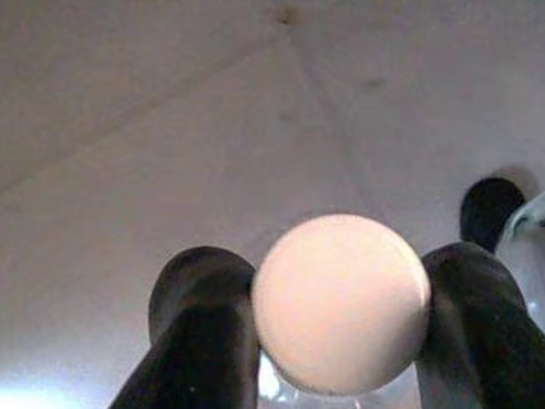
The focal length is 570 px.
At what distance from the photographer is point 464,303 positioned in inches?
3.00

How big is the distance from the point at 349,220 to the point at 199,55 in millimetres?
610

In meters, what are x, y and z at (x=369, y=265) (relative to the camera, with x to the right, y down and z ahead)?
(0.015, 0.009, 0.086)

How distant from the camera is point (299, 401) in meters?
0.098

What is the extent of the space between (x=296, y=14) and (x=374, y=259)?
59.4cm

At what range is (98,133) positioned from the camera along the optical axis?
70.5 centimetres

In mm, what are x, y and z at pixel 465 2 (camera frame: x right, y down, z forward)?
(202, -211, 599)

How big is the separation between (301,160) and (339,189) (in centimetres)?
5.5

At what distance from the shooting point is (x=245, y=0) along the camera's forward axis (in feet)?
2.131

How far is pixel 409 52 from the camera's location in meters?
0.616

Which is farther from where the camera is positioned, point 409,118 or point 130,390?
point 409,118

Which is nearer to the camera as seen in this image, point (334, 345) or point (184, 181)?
point (334, 345)

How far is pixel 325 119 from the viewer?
64.3cm

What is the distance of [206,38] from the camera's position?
0.663 metres

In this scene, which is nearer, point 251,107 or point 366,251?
point 366,251

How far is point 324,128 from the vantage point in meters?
0.644

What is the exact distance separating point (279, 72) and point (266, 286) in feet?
1.919
